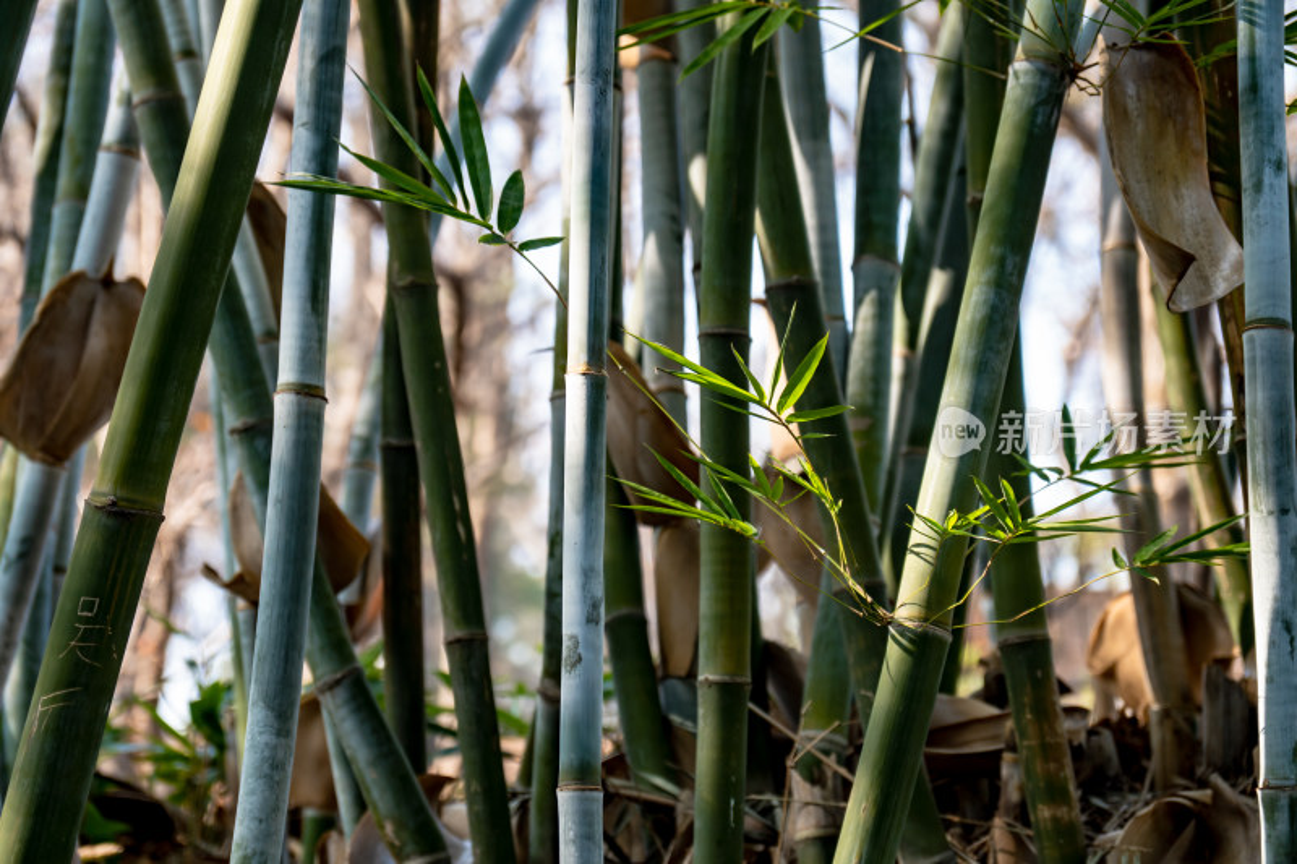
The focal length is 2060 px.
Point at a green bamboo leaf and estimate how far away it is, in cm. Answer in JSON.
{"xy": [475, 149], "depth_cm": 173.7}
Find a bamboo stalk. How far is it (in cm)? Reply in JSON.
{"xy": [727, 451], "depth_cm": 199.9}
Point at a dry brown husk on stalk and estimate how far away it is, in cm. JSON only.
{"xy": [1168, 169], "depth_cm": 191.3}
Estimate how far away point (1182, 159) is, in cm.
191.3
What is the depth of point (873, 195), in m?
2.53
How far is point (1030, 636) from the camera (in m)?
2.15
